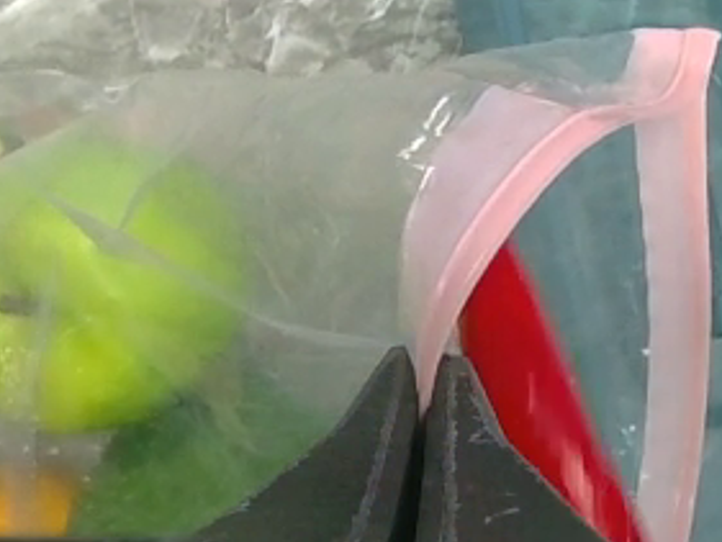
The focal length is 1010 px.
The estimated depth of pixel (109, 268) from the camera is 0.261 m.
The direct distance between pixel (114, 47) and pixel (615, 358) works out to 0.223 m.
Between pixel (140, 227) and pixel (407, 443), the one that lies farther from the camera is pixel (140, 227).
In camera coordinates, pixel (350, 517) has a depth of 0.087 m.
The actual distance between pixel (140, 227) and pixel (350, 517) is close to 0.189 m.
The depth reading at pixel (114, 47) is 0.346 m.
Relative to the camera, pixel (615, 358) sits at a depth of 0.401 m.
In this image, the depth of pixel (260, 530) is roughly 0.083 m.
